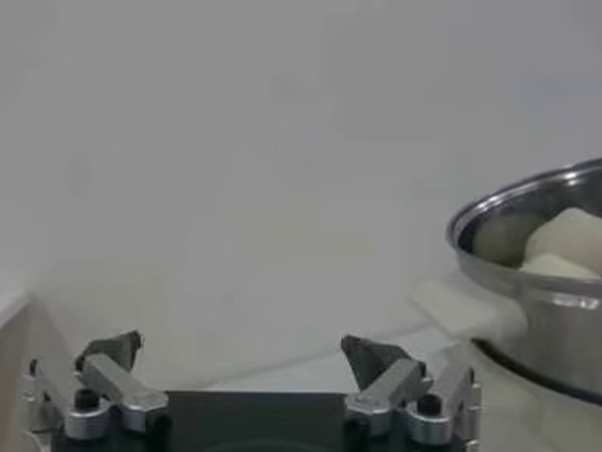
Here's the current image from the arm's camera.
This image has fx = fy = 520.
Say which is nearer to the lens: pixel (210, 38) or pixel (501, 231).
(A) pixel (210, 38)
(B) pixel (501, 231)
B

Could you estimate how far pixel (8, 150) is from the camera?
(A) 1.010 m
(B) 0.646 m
B

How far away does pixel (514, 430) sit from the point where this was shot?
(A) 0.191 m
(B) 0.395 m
B

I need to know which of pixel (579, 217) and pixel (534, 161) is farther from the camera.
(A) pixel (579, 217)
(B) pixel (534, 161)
B

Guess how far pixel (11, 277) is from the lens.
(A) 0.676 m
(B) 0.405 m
A

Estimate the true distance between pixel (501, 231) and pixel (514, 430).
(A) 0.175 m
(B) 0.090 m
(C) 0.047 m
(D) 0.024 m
A

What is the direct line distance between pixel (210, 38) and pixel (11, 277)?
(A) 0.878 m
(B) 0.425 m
B

